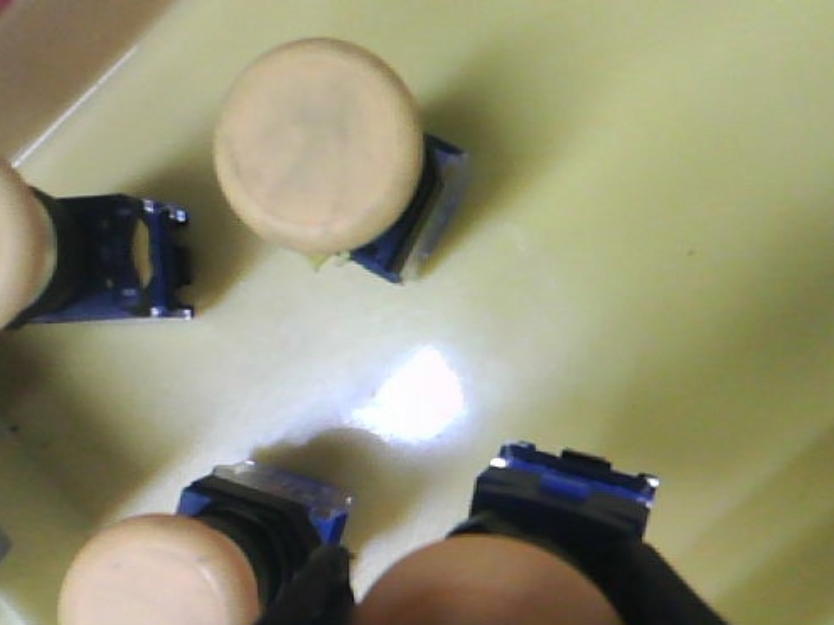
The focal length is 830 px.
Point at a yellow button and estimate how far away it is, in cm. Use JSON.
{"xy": [320, 135], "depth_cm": 15.3}
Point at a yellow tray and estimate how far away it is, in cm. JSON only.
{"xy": [728, 270], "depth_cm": 22.0}
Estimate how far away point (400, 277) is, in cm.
20.7
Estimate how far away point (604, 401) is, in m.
0.225
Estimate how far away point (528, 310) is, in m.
0.225
